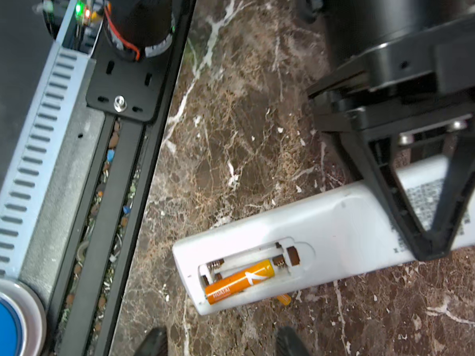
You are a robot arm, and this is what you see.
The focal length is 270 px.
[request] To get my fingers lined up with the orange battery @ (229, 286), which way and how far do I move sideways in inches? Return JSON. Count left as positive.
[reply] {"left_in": -0.3}
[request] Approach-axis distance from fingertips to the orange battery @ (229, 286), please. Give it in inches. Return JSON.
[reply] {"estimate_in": 2.2}
